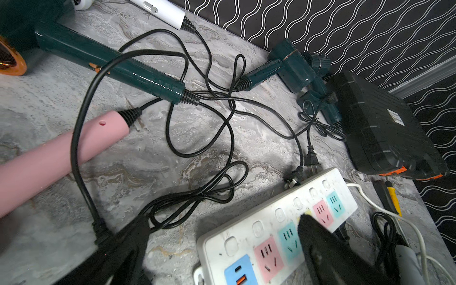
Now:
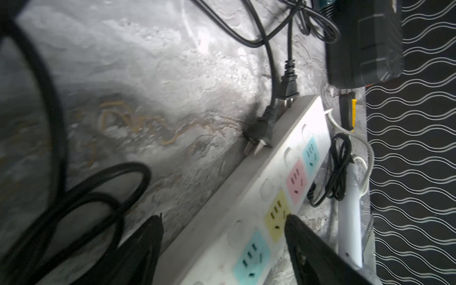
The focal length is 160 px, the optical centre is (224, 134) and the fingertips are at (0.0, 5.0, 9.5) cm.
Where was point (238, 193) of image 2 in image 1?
[278, 199]
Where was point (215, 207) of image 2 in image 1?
[268, 203]
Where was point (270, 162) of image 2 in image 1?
[298, 189]
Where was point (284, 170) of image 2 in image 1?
[310, 199]
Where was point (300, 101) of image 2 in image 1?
[323, 170]
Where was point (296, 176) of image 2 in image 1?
[322, 210]
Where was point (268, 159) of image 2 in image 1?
[297, 188]
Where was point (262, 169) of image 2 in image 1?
[292, 191]
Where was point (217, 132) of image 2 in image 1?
[269, 173]
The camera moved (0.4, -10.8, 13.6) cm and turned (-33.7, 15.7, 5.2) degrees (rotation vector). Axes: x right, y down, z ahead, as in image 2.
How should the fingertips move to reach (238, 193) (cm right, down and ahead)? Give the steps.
Same point in image 1: (278, 199)
Lens distortion: small
Without the rotation = (278, 199) rotated by (33.7, -15.7, -5.2) degrees = (231, 97)
Disparity in y = 97 − 193 = -96 px
Pixels from centre = 97 − 134 = -37 px
Depth = (focal length × move down − pixels from centre × move ahead) ÷ disparity = (160 × (-10.8) − (-37) × 13.6) ÷ (-96) = (-1728 − (-503.2)) ÷ (-96) = -1224.8 ÷ (-96) = 12.8 cm
Right of the camera ≈ 1.1 cm
Down from the camera ≈ 4.4 cm
From the fingertips = (right, down, depth) − fingertips = (1.1, 4.4, 12.8) − (0.0, 5.0, 9.5) = (1.1, -0.6, 3.3) cm
Would closing now pinch that exact spot? no
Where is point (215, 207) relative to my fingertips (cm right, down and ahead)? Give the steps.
Same point in image 1: (268, 203)
Lens distortion: small
Without the rotation = (268, 203) rotated by (33.7, -15.7, -5.2) degrees = (222, 102)
Disparity in y = 102 − 207 = -105 px
Pixels from centre = 102 − 134 = -32 px
Depth = (focal length × move down − pixels from centre × move ahead) ÷ disparity = (160 × (-10.8) − (-32) × 13.6) ÷ (-105) = (-1728 − (-435.2)) ÷ (-105) = -1292.8 ÷ (-105) = 12.3 cm
Right of the camera ≈ -0.7 cm
Down from the camera ≈ 5.3 cm
From the fingertips = (right, down, depth) − fingertips = (-0.7, 5.3, 12.3) − (0.0, 5.0, 9.5) = (-0.7, 0.3, 2.8) cm
Would closing now pinch that exact spot? no
